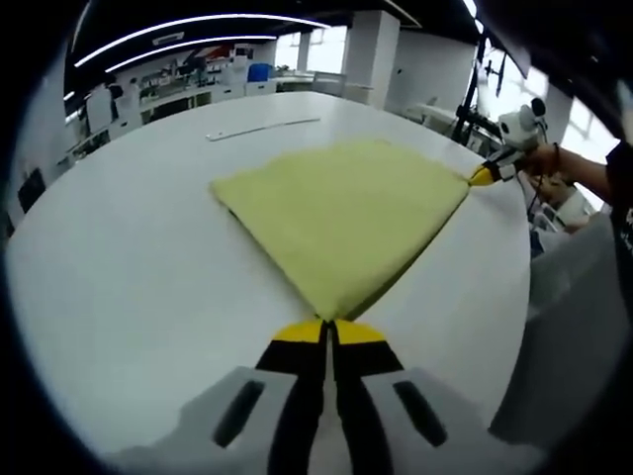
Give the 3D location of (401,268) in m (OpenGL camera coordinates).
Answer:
(0.065, -0.030, -0.171)

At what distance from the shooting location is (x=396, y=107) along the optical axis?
402.8cm

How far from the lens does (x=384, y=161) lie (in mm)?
326

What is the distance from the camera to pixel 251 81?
1.883m

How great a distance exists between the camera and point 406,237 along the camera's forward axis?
194 mm

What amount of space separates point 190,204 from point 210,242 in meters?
0.078

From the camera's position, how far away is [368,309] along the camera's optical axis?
14.2 centimetres

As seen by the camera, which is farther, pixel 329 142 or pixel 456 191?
pixel 329 142

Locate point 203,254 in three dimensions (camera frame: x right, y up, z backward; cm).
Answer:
(-11.0, -1.9, -16.3)

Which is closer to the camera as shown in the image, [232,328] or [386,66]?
[232,328]

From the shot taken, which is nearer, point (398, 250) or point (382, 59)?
point (398, 250)

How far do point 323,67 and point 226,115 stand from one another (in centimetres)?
540.8

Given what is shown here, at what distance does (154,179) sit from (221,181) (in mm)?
140

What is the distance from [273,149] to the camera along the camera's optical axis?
333 millimetres

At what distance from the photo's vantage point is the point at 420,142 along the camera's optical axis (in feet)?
1.623

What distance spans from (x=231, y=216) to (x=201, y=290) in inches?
3.53

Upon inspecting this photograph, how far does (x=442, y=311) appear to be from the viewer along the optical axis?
0.482 feet
